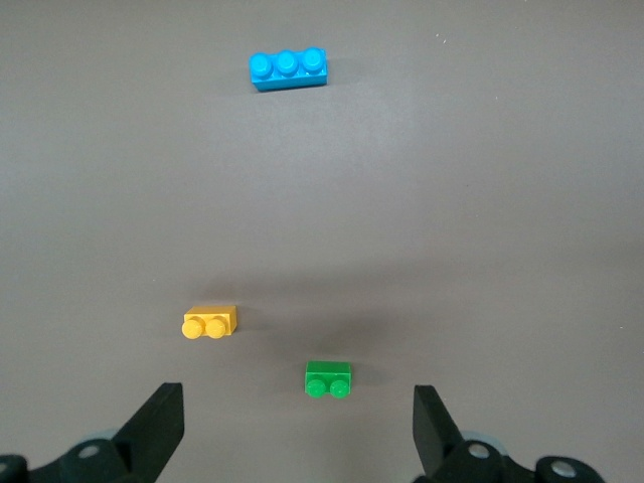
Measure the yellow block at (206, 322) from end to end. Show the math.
Physical size ≈ 6.7 cm
Edge pixels: (184, 322), (235, 322)
Apparent size = 235 − 184 = 51 px
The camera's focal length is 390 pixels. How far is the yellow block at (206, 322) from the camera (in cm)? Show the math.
Depth = focal length × physical size / apparent size = 390 × 6.7 / 51 = 51.2 cm
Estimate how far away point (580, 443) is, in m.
0.59
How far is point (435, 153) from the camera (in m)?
0.53
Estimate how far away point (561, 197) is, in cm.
53.9
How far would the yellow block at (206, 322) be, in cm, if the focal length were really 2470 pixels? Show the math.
Depth = focal length × physical size / apparent size = 2470 × 6.7 / 51 = 324.5 cm
